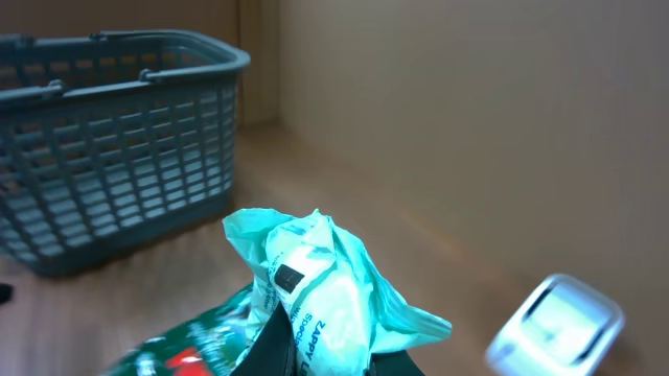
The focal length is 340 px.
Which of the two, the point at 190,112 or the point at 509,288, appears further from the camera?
the point at 509,288

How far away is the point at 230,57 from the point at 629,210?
1.929 feet

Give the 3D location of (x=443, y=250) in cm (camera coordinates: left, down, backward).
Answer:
(-20.0, 11.3, -60.4)

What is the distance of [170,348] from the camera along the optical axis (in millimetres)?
404

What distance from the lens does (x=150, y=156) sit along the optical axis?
49.1cm

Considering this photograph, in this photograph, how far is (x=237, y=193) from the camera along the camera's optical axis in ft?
2.291

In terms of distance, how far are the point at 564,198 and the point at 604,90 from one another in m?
0.146

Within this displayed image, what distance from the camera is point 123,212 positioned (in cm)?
51.4

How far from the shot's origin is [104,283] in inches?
19.46

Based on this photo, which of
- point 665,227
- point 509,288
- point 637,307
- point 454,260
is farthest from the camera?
point 454,260

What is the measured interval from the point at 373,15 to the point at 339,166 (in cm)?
33.6

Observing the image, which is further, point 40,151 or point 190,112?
point 190,112

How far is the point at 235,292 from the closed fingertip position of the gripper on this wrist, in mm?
445

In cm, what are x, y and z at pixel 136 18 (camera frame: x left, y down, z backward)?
(41.6, -36.1, -71.7)

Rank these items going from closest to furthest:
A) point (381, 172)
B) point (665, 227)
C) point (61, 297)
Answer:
point (665, 227) → point (61, 297) → point (381, 172)

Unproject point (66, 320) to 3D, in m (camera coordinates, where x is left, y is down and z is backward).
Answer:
(0.350, 0.176, -0.443)

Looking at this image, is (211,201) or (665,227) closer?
(665,227)

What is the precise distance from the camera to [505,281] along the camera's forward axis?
21.79 inches

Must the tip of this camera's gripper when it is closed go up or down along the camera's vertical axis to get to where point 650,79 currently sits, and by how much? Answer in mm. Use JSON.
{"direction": "up", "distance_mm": 147}

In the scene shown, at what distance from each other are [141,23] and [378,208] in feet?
2.119

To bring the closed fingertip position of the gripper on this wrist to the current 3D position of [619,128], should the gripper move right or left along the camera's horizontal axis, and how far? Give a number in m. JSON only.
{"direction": "right", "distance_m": 0.332}

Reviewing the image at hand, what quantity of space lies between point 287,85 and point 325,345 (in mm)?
927

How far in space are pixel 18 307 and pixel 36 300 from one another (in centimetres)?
1.9

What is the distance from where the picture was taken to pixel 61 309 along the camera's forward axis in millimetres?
455

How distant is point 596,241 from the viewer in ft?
1.449

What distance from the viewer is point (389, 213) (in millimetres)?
682

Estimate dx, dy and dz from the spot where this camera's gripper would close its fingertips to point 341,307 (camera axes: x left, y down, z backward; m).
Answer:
(-0.002, -0.009, 0.022)
